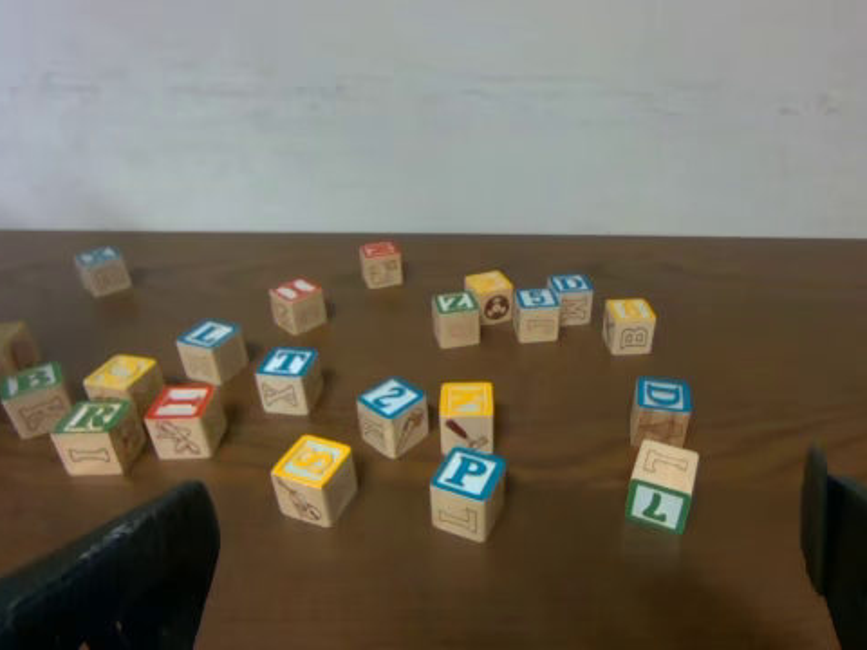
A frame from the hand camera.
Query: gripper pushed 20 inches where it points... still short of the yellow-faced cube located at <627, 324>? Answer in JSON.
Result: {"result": false}
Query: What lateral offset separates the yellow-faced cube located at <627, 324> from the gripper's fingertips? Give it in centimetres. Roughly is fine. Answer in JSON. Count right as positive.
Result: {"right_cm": 9}
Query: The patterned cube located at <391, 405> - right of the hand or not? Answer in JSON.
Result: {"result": false}
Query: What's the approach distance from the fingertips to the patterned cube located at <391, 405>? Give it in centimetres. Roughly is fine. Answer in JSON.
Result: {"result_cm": 21}
